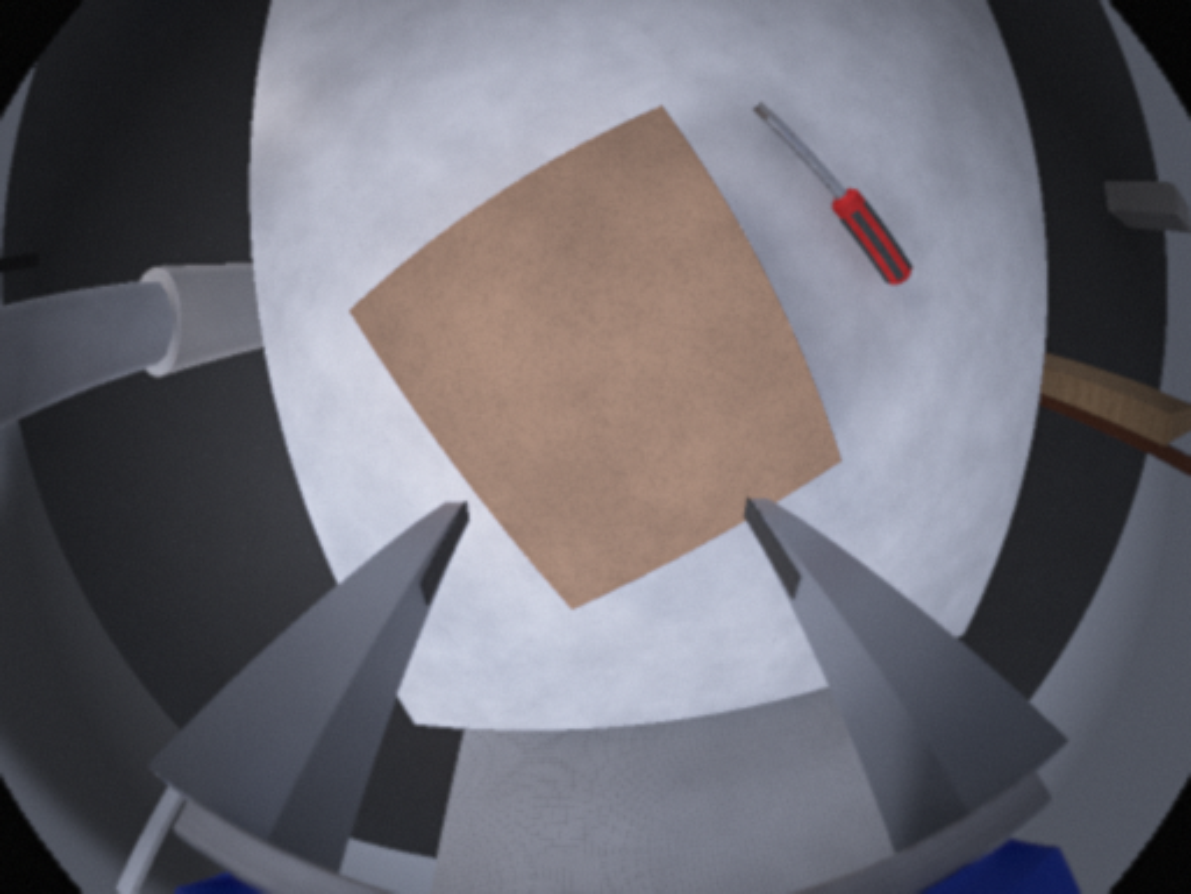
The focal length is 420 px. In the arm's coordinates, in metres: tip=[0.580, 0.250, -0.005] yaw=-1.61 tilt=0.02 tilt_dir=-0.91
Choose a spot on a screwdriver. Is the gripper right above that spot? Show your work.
Screwdriver: at (850, 208)
Going straight down, the gripper lands at: (598, 417)
Error right in the picture ~ 0.150 m
Error up in the picture ~ 0.121 m
Picture right, in the arm's axes = (cos(yaw), sin(yaw)) = (cos(-1.61), sin(-1.61)) = (-0.039, -0.999)
Picture up, in the arm's axes = (-sin(yaw), cos(yaw)) = (0.999, -0.039)
Move = error right * picture right + error up * picture up = 0.150 * (-0.039, -0.999) + 0.121 * (0.999, -0.039) = (0.115, -0.155) m
Goal = tip + move = (0.580, 0.250) + (0.115, -0.155) = (0.695, 0.095) m
Length of the move = sqrt(0.115**2 + (-0.155)**2) = 0.193 m
Lined up (within 0.02 m)? 0.193 >= 0.02, so no
